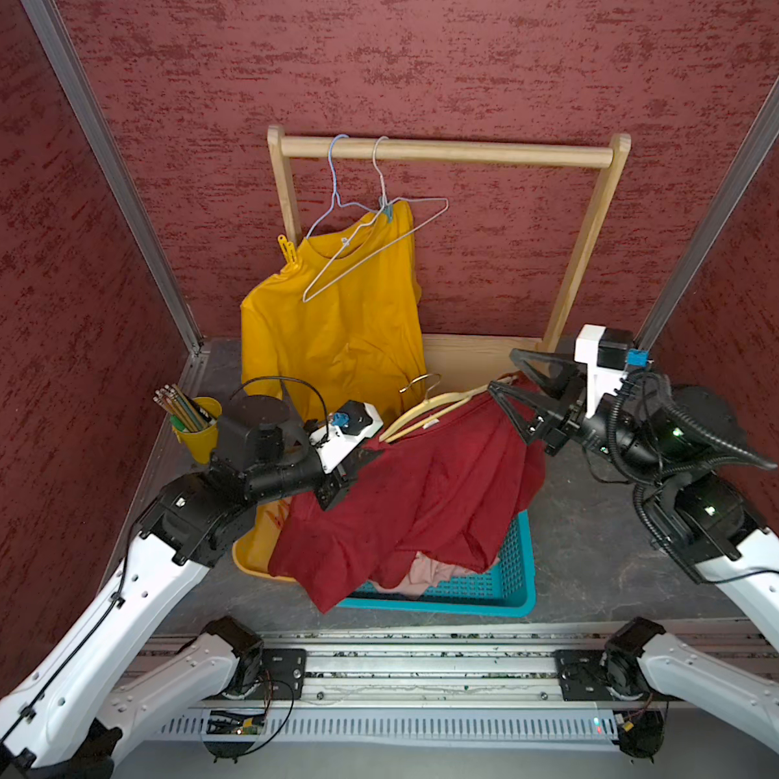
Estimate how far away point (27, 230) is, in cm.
70.8
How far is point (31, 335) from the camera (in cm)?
71.6
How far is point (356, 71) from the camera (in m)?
0.77
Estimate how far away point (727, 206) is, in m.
0.95
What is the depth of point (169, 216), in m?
0.99
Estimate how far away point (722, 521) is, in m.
0.45
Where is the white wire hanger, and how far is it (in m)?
(404, 234), 0.917 m
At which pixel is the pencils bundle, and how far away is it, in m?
(174, 400), 0.895 m
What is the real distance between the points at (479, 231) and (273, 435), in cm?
71.6
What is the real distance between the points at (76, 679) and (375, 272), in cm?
77.5
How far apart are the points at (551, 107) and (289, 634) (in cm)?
102.3
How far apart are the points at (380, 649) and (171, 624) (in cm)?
36.1
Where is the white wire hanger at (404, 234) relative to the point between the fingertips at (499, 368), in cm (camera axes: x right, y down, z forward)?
-10.6, -27.5, 37.0
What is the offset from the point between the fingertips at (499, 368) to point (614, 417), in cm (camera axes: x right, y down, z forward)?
11.0, 5.3, -5.1
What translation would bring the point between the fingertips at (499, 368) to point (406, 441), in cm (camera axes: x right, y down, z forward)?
-10.6, 9.7, 10.2
